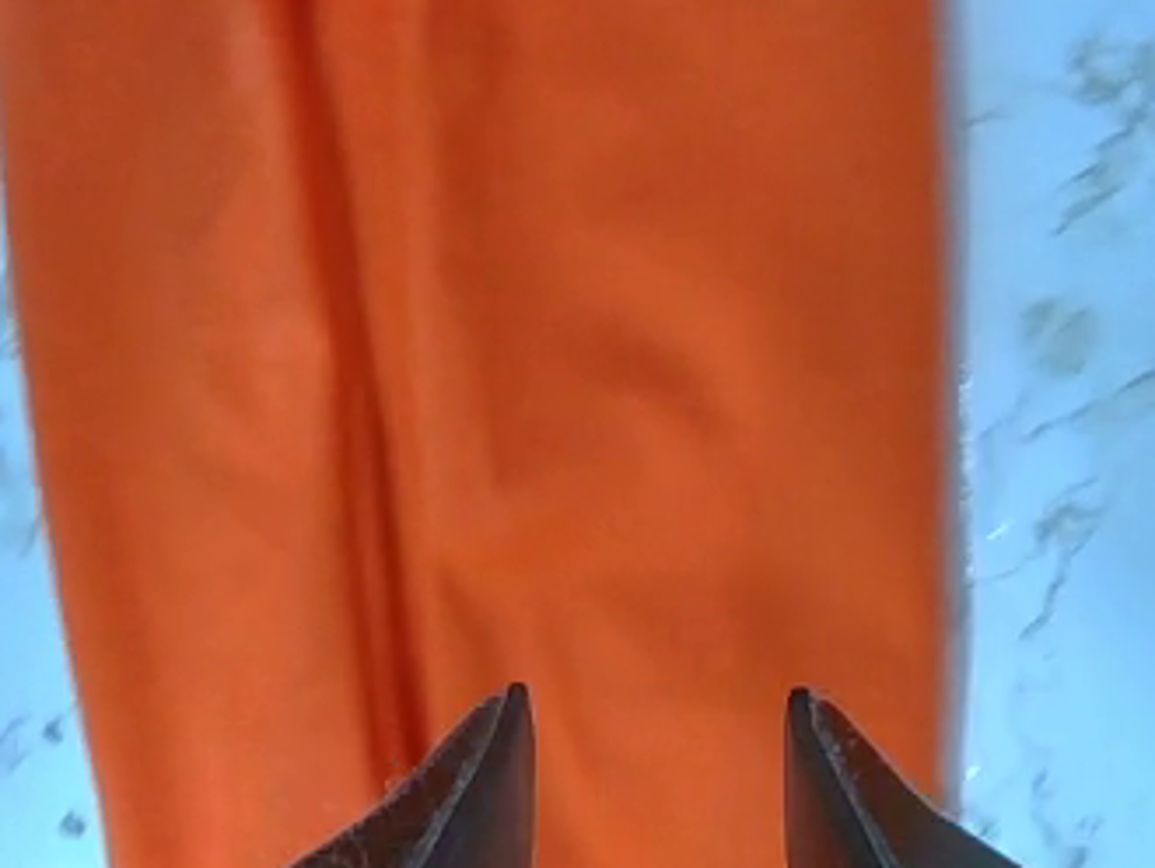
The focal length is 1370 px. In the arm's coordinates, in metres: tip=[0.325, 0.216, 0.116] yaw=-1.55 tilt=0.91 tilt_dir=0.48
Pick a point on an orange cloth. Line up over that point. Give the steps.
Orange cloth: pixel (463, 61)
Where the gripper would land: (945, 626)
Error right in the image: about -0.086 m
Error up in the image: about 0.102 m
Image right, in the arm's axes = (cos(yaw), sin(yaw)) = (cos(-1.55), sin(-1.55)) = (0.021, -1.000)
Image up, in the arm's axes = (-sin(yaw), cos(yaw)) = (1.000, 0.021)
Move = error right * image right + error up * image up = -0.086 * (0.021, -1.000) + 0.102 * (1.000, 0.021) = (0.100, 0.088) m
New position = tip + move = (0.325, 0.216) + (0.100, 0.088) = (0.425, 0.304) m
Distance to move = sqrt(0.100^2 + 0.088^2) = 0.133 m
Lined up already (within 0.02 m)? 0.133 >= 0.02, so no
